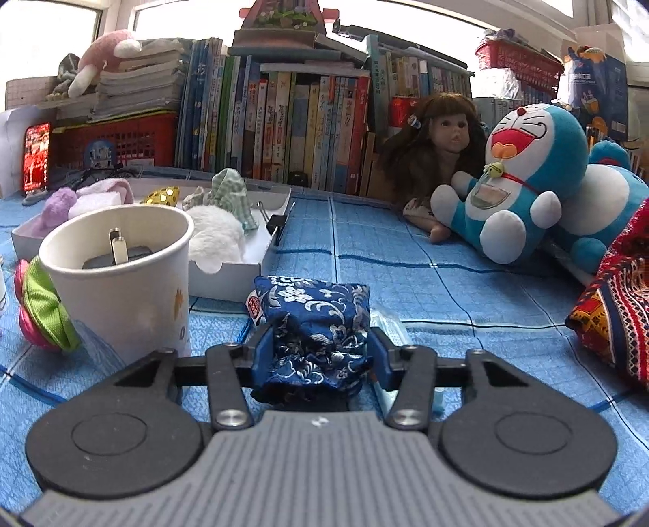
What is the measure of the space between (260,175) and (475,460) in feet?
1.916

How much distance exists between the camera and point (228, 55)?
45.5 centimetres

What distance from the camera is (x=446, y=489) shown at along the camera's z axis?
3.5cm

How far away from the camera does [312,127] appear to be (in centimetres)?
53.8

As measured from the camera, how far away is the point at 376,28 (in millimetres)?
570

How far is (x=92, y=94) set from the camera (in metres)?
0.402

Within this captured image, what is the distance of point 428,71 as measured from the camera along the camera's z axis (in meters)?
0.497

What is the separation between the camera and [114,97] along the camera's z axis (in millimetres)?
427

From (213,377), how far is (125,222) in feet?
0.360

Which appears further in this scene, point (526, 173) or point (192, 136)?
point (192, 136)

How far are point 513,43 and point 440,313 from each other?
619 millimetres

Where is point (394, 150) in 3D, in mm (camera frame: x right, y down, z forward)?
(116, -174, 455)

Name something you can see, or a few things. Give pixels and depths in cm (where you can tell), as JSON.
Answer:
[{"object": "dark blue brocade pouch", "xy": [314, 316]}, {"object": "doll", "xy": [442, 138], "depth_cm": 41.5}, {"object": "patterned red cloth", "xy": [617, 308]}, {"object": "pink-green scrunchie", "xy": [41, 308]}, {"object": "Doraemon plush", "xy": [523, 183], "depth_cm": 29.6}]

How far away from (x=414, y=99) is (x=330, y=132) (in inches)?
6.68

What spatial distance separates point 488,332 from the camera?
215 millimetres

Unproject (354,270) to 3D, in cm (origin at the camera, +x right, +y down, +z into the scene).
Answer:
(3.1, 1.1, 28.6)

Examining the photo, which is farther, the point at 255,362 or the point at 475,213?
the point at 475,213

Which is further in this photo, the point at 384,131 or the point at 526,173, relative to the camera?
the point at 384,131
